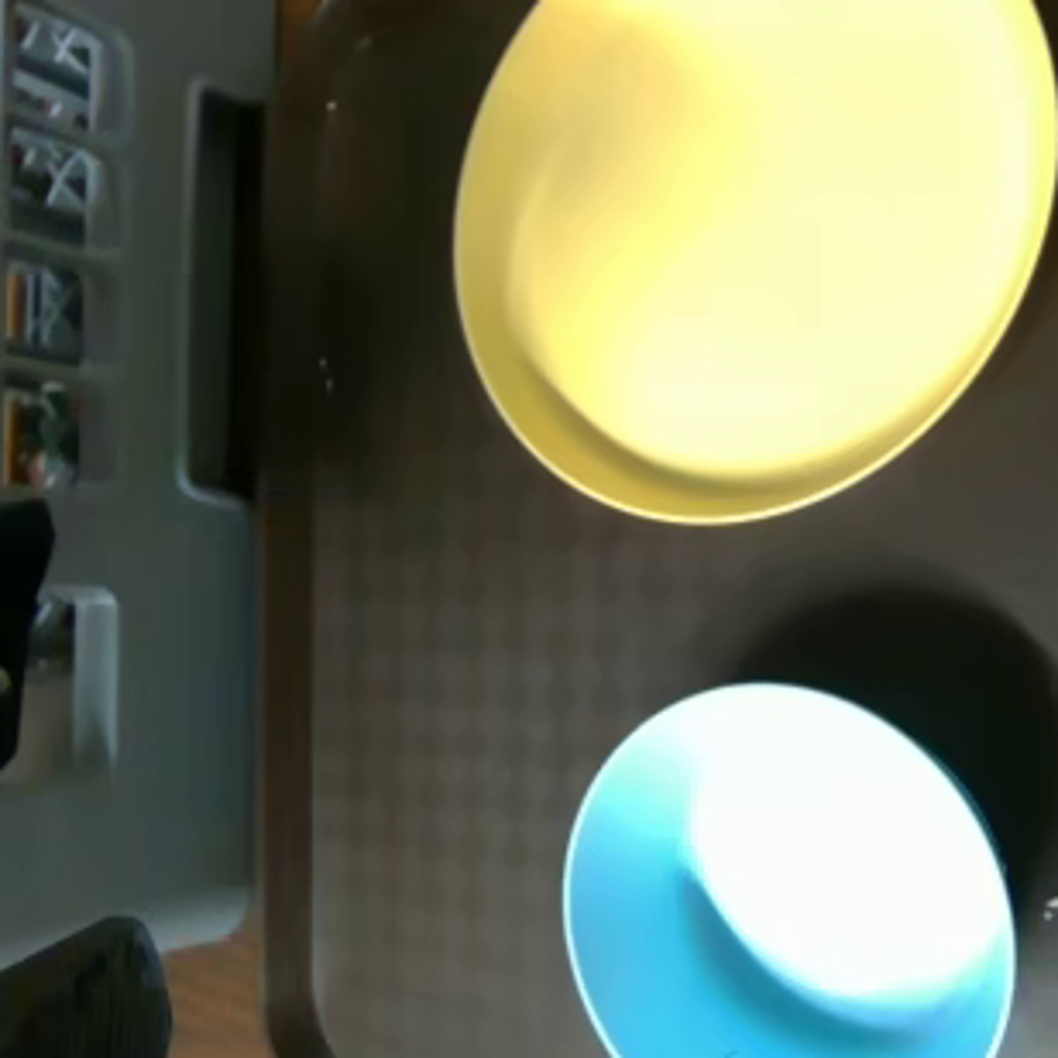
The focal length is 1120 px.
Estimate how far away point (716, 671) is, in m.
0.334
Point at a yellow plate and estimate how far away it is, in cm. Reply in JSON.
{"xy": [760, 173], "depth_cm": 32.6}
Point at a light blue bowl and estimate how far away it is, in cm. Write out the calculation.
Pixel: (798, 1032)
Opposite edges: (568, 929), (1011, 929)
Apparent size = 1011 − 568 = 443 px
Real size ≈ 11.7 cm
Distance = focal length × real size ÷ apparent size = 1120 × 11.7 ÷ 443 = 29.6 cm
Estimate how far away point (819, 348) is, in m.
0.317
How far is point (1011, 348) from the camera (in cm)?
29.3
